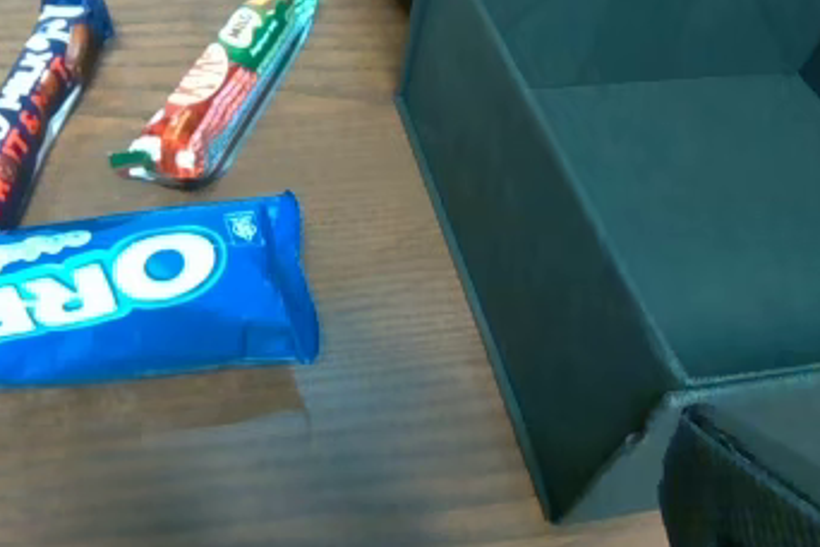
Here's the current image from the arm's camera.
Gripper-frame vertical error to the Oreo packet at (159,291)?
down 5.6cm
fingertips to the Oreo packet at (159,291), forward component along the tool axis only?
11.2cm
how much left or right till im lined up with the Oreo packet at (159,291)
left 4.0cm
